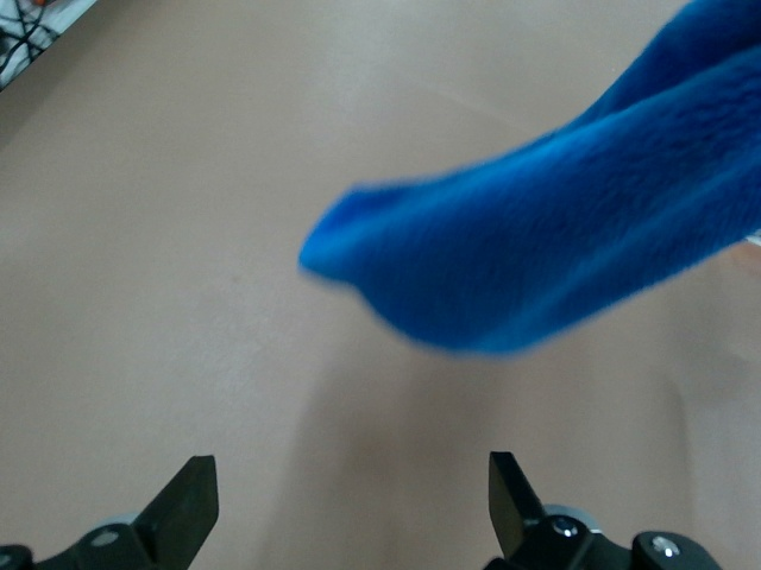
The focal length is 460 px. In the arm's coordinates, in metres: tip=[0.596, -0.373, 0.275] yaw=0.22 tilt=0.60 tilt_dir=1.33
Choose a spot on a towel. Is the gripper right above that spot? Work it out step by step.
Towel: at (560, 255)
Where the gripper would land: (283, 490)
Offset right in the picture ≈ 0.079 m
Offset up in the picture ≈ 0.080 m
Picture right, in the arm's axes = (cos(yaw), sin(yaw)) = (cos(0.22), sin(0.22)) = (0.976, 0.218)
Picture up, in the arm's axes = (-sin(yaw), cos(yaw)) = (-0.218, 0.976)
Move = offset right × picture right + offset up × picture up = 0.079 × (0.976, 0.218) + 0.080 × (-0.218, 0.976) = (0.060, 0.095) m
Target = tip + move = (0.596, -0.373) + (0.060, 0.095) = (0.656, -0.278) m
Length of the move = √(0.060² + 0.095²) = 0.112 m
Lined up (within 0.02 m)? 0.112 ≥ 0.02, so no
